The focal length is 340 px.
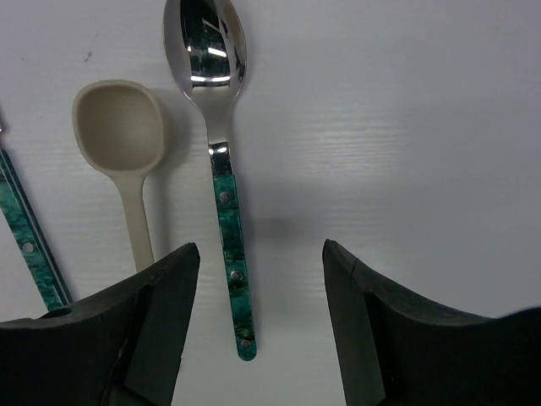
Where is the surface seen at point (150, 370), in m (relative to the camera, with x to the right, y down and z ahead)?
(-0.033, 0.045, 0.090)

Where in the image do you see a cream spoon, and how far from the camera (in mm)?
[119, 127], 174 mm

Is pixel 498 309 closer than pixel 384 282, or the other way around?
pixel 384 282

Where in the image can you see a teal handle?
(224, 212)

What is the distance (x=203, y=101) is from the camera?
17.6 cm

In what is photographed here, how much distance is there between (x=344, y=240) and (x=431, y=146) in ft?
0.243

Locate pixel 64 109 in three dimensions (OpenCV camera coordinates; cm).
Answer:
(-11.8, -5.4, 18.7)

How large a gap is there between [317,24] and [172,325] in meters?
0.166

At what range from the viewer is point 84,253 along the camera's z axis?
0.660 ft

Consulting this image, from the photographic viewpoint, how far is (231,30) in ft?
0.535

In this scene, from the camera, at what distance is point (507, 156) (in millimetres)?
194

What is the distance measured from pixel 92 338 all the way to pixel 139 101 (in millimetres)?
132

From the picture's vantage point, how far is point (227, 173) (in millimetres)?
184

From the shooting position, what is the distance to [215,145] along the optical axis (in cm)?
18.3

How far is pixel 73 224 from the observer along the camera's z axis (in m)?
0.198

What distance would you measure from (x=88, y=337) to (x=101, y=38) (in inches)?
7.00

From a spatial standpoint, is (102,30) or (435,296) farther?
(435,296)

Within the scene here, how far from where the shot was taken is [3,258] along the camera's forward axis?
20.1 centimetres
